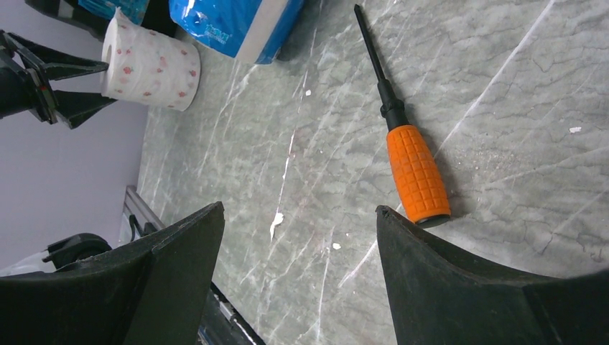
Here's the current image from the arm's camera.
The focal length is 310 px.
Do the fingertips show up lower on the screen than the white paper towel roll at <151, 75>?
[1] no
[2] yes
2
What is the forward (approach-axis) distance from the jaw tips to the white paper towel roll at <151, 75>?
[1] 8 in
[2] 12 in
2
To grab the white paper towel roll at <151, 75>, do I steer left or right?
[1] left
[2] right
1
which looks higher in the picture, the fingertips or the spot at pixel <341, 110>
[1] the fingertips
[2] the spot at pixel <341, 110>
2
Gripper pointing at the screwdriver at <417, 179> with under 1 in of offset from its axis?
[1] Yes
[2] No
2
